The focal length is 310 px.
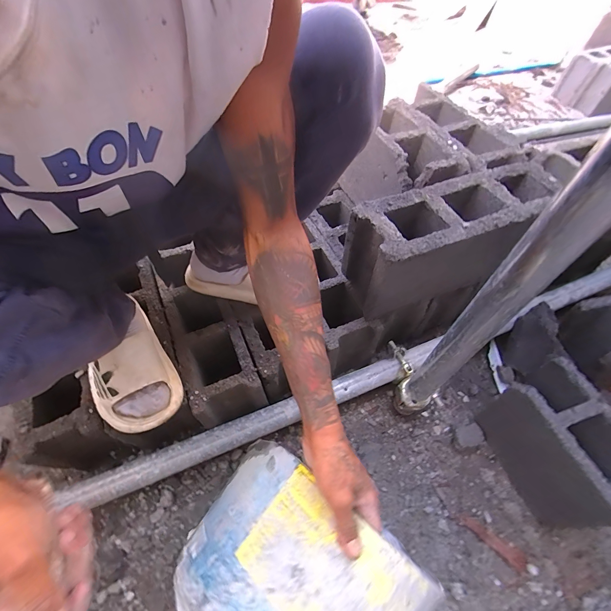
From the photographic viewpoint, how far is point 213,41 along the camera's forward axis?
0.203m

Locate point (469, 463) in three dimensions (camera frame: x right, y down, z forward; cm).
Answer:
(33.8, 32.4, 63.8)

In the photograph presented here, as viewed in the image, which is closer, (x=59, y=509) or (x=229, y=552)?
(x=59, y=509)

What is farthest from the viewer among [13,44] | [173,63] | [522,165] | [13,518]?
[522,165]

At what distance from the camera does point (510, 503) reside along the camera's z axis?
59.9 centimetres

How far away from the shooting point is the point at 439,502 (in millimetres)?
598

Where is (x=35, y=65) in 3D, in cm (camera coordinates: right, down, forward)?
(-14.0, -12.4, 16.1)

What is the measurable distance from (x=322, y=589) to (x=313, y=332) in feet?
0.876

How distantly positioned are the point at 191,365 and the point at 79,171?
1.288 ft

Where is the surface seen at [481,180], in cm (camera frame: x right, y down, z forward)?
(31.2, -22.2, 54.9)

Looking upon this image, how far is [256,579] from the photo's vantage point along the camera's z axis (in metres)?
0.331

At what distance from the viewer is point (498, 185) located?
55.2cm

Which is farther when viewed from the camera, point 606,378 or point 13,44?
point 606,378

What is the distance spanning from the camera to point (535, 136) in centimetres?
155.7

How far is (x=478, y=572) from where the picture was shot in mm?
541

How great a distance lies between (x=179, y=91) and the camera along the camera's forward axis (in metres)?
0.230

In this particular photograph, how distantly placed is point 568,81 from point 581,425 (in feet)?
7.190

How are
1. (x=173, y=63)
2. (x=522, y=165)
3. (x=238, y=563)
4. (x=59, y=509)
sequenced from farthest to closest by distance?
(x=522, y=165) > (x=238, y=563) > (x=59, y=509) > (x=173, y=63)

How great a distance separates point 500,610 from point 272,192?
2.434 ft

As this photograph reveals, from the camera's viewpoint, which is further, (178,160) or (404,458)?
(404,458)

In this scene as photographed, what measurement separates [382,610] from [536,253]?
394 mm

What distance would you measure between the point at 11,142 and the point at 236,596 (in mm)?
441

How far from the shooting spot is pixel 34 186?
0.740 feet
